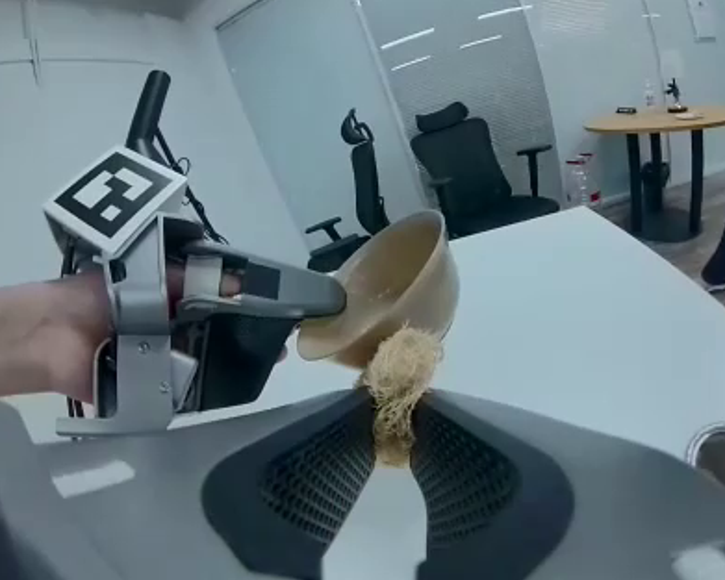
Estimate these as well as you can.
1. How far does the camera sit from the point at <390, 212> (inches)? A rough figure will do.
About 83 inches.
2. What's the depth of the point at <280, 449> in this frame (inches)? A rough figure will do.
About 3 inches.
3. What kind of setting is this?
It looks like an office room with glass partitions.
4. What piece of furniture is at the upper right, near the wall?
A round wooden-topped table
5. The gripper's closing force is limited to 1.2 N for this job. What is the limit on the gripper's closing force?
1.2 N
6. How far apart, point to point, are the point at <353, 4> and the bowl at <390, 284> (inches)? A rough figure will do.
About 87 inches.
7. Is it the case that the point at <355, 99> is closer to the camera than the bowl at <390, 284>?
Nope.
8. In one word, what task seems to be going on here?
Cleaning
